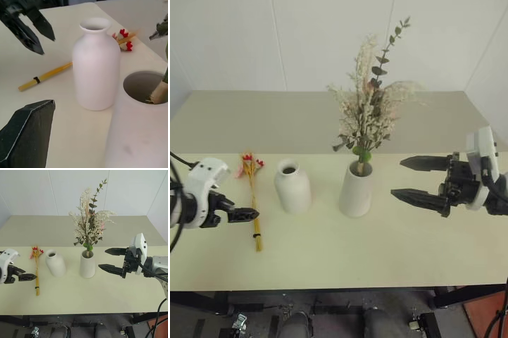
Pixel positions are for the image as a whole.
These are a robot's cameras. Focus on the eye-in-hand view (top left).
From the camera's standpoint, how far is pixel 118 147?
0.220 metres

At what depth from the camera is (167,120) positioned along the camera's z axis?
183mm

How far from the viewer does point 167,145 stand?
203mm

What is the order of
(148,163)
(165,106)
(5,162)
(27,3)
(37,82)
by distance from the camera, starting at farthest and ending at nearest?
(37,82) → (27,3) → (148,163) → (165,106) → (5,162)

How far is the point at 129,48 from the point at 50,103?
440mm

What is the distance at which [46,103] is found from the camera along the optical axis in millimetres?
91

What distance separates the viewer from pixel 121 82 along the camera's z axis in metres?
0.200

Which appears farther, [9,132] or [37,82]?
[37,82]

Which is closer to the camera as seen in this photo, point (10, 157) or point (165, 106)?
point (10, 157)

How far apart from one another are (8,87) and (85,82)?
0.575 feet

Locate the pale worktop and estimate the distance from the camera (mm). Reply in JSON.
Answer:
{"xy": [3, 64], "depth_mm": 482}

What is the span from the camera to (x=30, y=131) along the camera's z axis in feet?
0.236

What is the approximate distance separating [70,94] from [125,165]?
19.8cm

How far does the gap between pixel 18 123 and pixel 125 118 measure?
0.463 ft

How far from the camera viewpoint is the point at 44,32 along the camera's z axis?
1.279ft

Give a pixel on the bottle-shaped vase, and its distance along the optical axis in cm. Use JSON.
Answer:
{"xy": [95, 64], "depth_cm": 30.5}

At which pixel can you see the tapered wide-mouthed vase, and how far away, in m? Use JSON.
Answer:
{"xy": [140, 139], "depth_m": 0.195}

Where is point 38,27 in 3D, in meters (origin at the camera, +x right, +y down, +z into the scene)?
(-0.080, -0.102, 0.379)

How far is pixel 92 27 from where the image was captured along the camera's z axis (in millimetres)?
318

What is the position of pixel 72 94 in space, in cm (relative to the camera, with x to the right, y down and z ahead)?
(-2.1, 2.0, 39.3)
